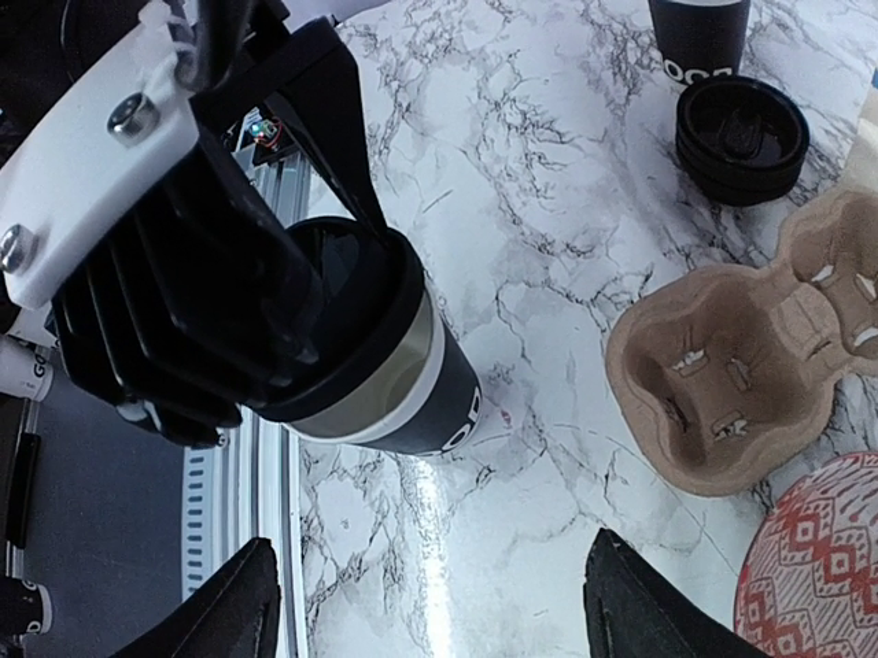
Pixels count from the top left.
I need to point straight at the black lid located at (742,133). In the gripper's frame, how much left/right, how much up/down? Right by 20.5 cm, up by 9.4 cm
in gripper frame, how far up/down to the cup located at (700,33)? Up by 16.1 cm
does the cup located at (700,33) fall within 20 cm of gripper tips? No
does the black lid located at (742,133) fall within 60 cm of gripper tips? Yes
